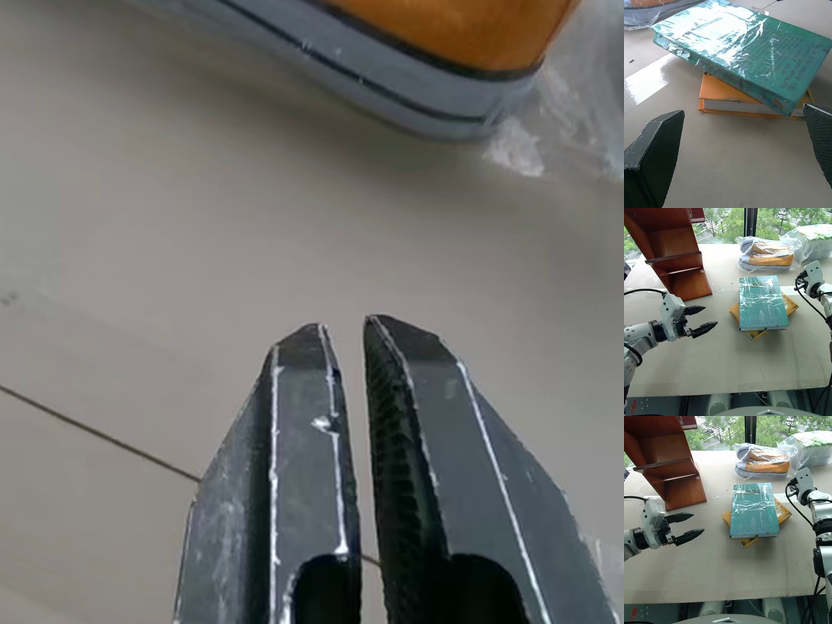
How far away from the viewer does pixel [623, 288] sit? Tell me briefly. -> I'd say 21.2 cm.
depth of pixel [566, 34]
Tell me briefly. -> Around 21.2 cm.
What is the depth value of pixel [92, 99]? Tell me briefly. -> That's 20.0 cm.
Estimate how far pixel [623, 288] lies from pixel [566, 34] in the physical scene. Tell me briefly. -> The distance is about 7.9 cm.
What's the depth to pixel [269, 39]? Tell me briefly. -> It's about 20.1 cm away.
How far off is pixel [41, 292] from pixel [269, 39]? Tell me briefly. -> ~10.0 cm
Do you think pixel [469, 32] or pixel [505, 527] is closer to the camera? Tell me briefly. -> Pixel [505, 527].
How far are pixel [92, 99] and pixel [505, 527] from each other? Tell me briefly. -> 17.9 cm or so.
